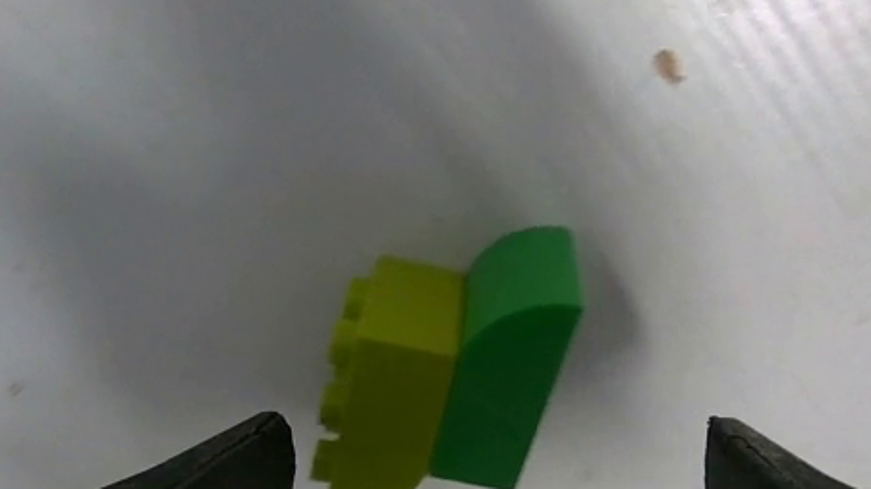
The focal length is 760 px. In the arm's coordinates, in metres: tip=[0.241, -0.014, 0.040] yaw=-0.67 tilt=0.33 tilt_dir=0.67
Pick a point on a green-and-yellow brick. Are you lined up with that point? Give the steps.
Green-and-yellow brick: pixel (450, 385)
Spot straight below the gripper: (494, 426)
Gap right in the picture ≈ -0.008 m
Gap up in the picture ≈ 0.010 m
Picture right, in the arm's axes = (cos(yaw), sin(yaw)) = (cos(-0.67), sin(-0.67)) = (0.784, -0.621)
Picture up, in the arm's axes = (-sin(yaw), cos(yaw)) = (0.621, 0.784)
Move = gap right × picture right + gap up × picture up = -0.008 × (0.784, -0.621) + 0.010 × (0.621, 0.784) = (0.000, 0.013) m
Goal = tip + move = (0.241, -0.014) + (0.000, 0.013) = (0.241, -0.001) m
Distance to move = √(0.000² + 0.013²) = 0.013 m
Lined up (within 0.02 m)? 0.013 < 0.02, so yes
